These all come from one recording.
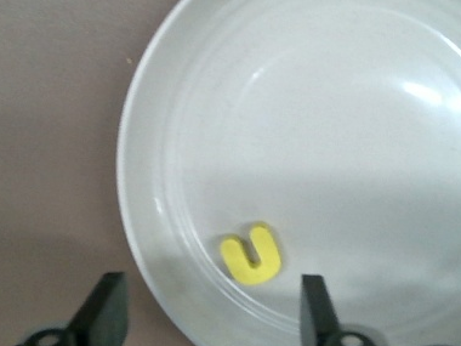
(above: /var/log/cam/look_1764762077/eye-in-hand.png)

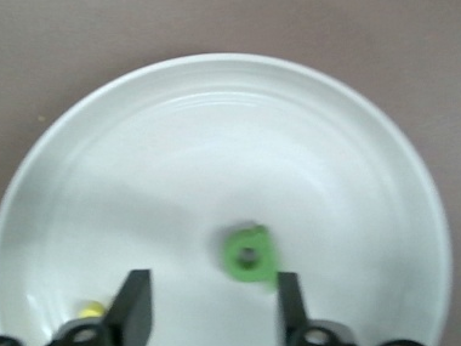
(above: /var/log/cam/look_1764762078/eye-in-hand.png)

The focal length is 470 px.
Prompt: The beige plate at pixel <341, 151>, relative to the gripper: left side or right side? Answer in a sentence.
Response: To bring the tool in line with the beige plate at pixel <341, 151>, nudge it right.

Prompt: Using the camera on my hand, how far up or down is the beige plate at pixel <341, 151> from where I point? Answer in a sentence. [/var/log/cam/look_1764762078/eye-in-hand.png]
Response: In the gripper frame, the vertical correction needed to align with the beige plate at pixel <341, 151> is 43 millimeters up.

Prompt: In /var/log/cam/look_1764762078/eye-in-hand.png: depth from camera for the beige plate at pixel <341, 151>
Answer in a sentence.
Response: The beige plate at pixel <341, 151> lies at roughly 213 millimeters from the camera.

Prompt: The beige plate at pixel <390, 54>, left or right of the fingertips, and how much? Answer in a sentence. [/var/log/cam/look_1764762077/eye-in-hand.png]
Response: The lateral shift required before the jaws line up with the beige plate at pixel <390, 54> is 73 millimeters to the right.

